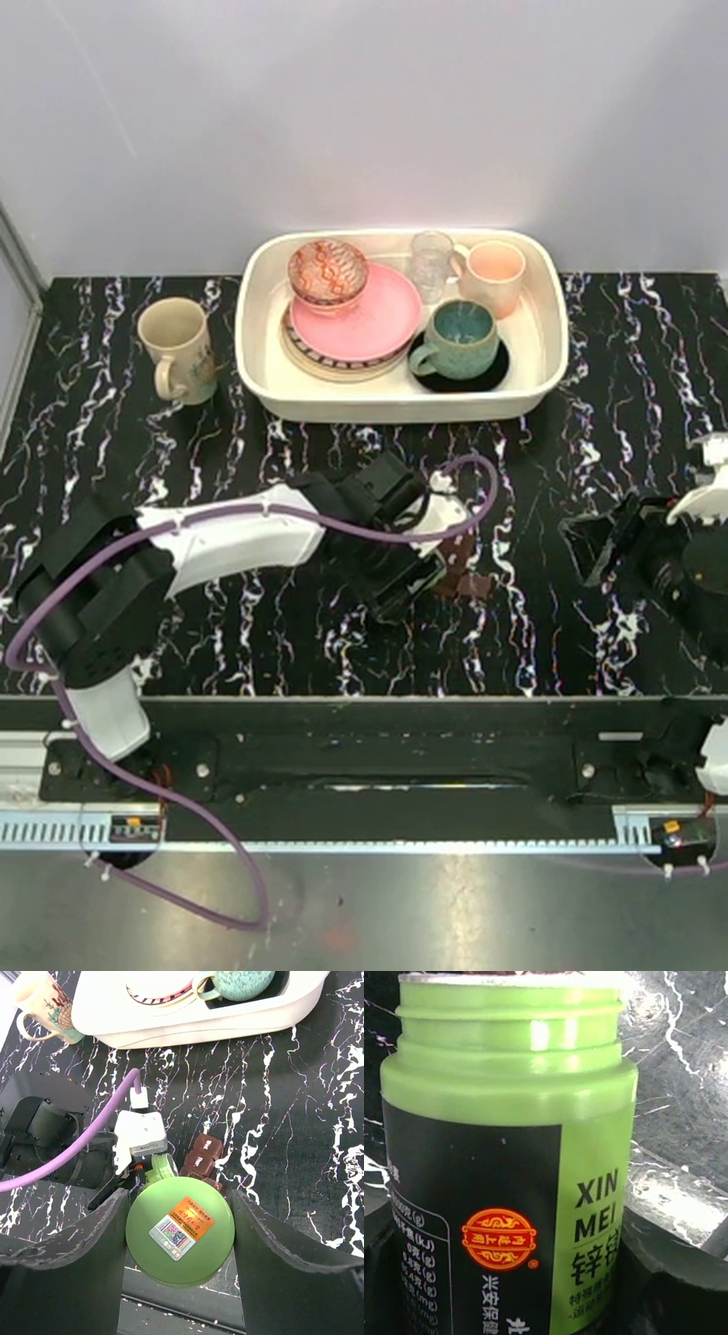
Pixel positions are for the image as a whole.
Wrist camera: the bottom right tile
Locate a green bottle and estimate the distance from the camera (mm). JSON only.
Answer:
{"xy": [509, 1193], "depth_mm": 71}

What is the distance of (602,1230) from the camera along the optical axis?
0.272 ft

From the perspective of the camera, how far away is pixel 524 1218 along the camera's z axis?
73 millimetres

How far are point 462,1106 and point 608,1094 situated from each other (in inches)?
0.94

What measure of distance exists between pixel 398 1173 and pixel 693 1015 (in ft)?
0.400

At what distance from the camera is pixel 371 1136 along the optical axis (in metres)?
0.147

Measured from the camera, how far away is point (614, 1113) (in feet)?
0.243

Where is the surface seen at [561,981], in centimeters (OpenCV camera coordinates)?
(0.2, -2.6, 6.4)

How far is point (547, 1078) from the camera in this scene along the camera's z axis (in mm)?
67

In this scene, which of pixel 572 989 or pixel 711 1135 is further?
pixel 711 1135

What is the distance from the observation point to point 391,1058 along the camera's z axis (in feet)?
0.247

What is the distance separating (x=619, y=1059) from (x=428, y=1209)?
0.140ft

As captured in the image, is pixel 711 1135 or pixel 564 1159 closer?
pixel 564 1159

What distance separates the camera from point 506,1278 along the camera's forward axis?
0.251 ft

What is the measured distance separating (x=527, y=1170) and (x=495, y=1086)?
14 mm

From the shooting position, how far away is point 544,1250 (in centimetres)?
7.6

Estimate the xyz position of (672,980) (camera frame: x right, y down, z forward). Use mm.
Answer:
(43, -58, 147)
